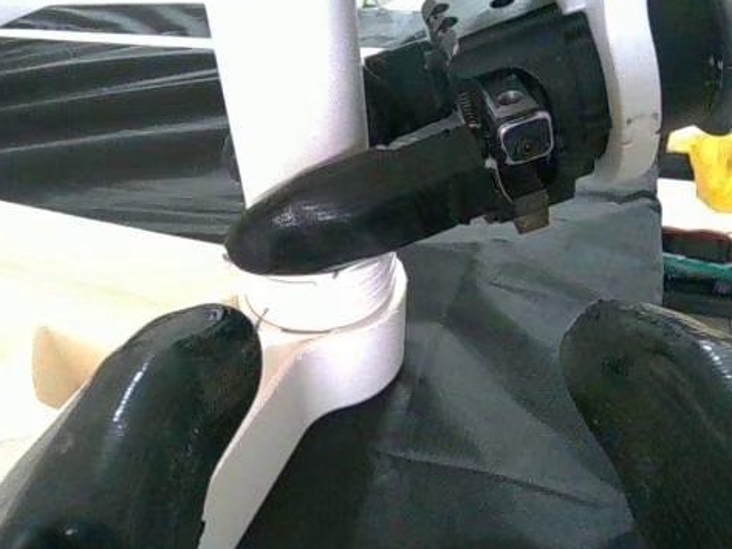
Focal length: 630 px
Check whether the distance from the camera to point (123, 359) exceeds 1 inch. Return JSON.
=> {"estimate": true}
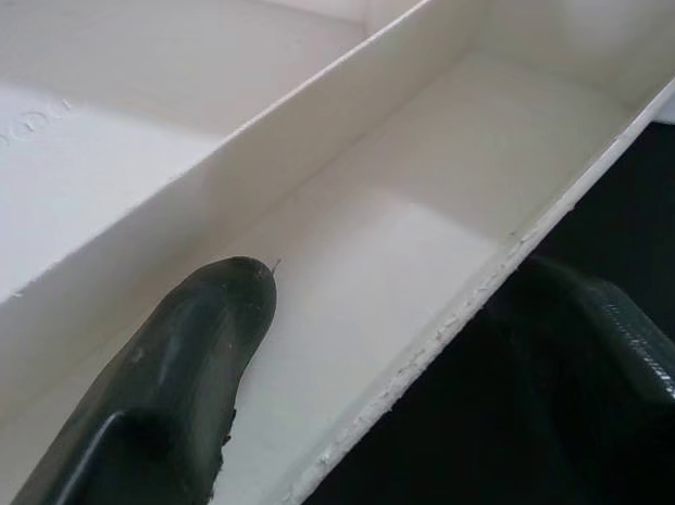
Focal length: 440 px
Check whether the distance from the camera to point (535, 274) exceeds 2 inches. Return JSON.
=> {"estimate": true}
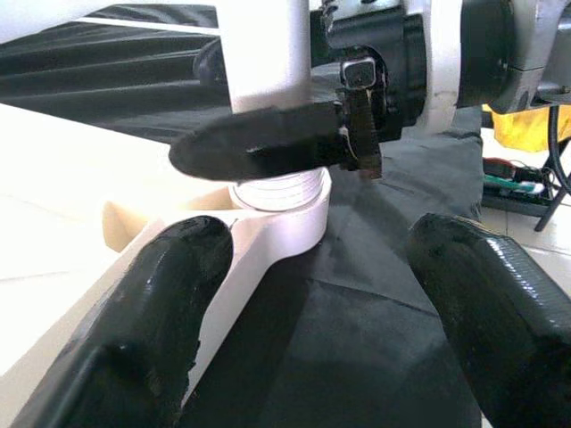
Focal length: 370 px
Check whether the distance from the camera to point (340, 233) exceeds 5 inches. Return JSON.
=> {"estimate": true}
